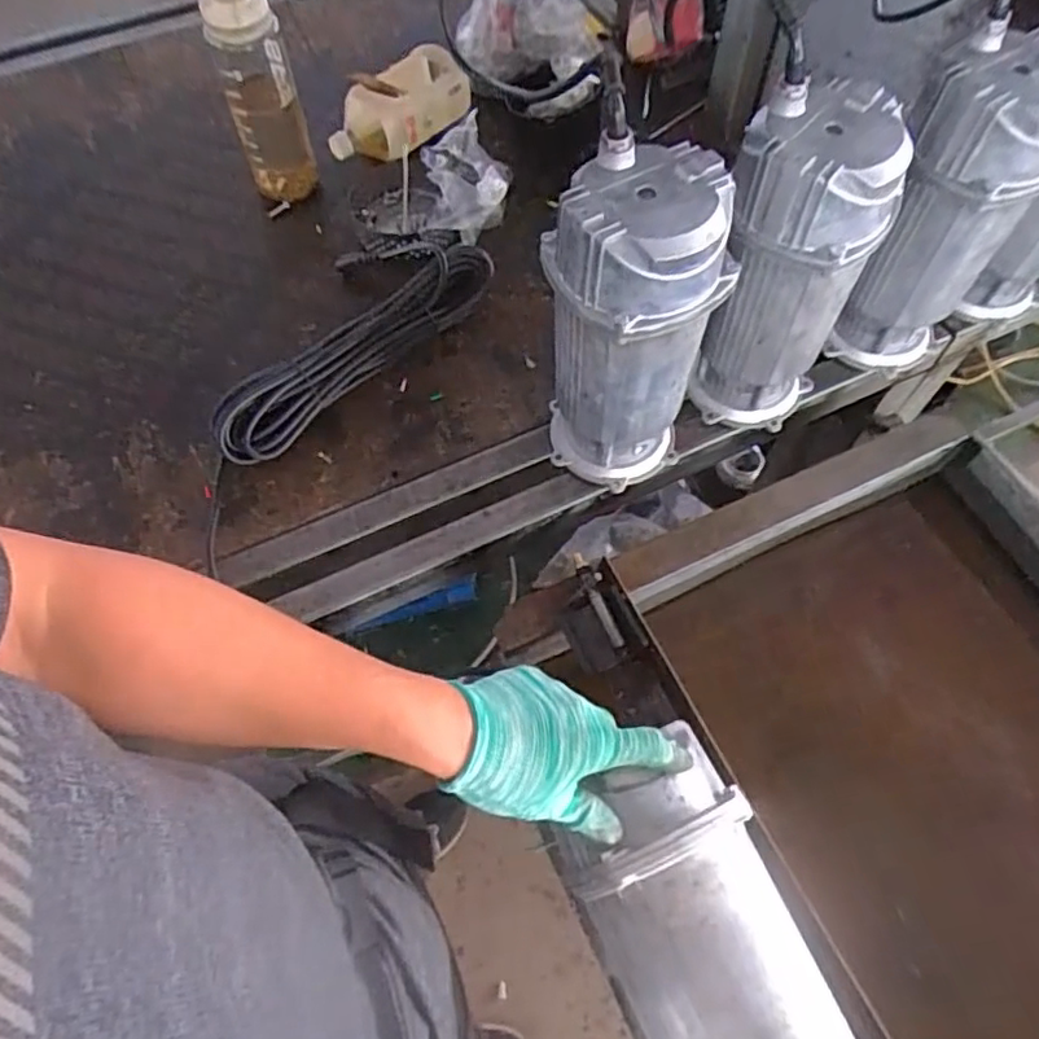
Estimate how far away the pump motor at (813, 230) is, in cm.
65.2
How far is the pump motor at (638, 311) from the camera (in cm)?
62.9
